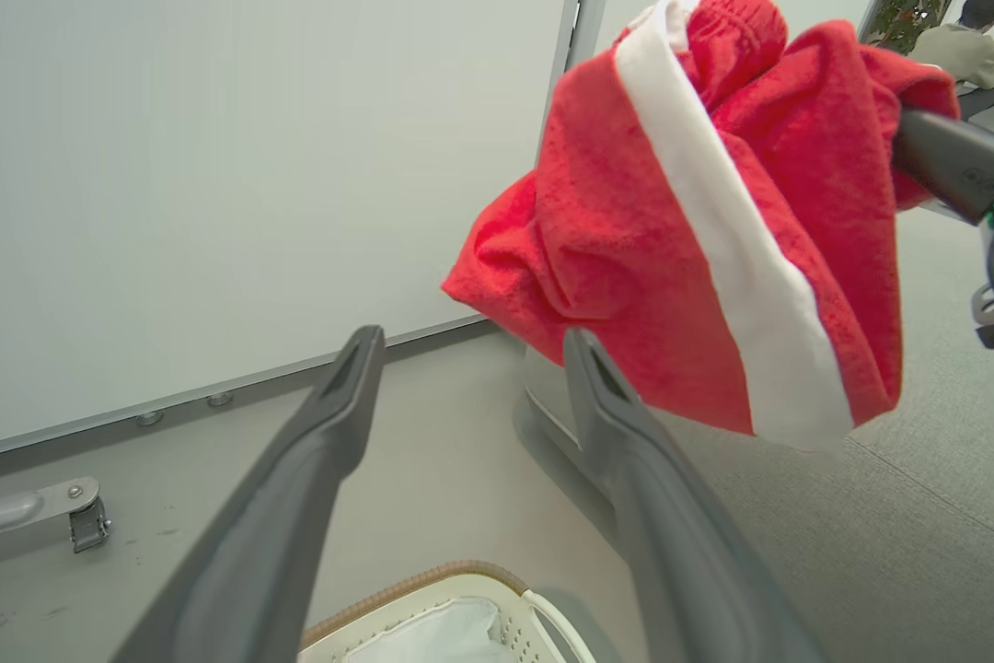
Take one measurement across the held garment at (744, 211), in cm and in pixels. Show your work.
Real size ≈ 13.3 cm
Opposite edges: (545, 123), (899, 281)
Apparent size = √((899 − 545)² + (281 − 123)²) = 388 px
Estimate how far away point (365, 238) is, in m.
0.686
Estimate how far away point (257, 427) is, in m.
0.710
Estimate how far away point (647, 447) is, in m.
0.074
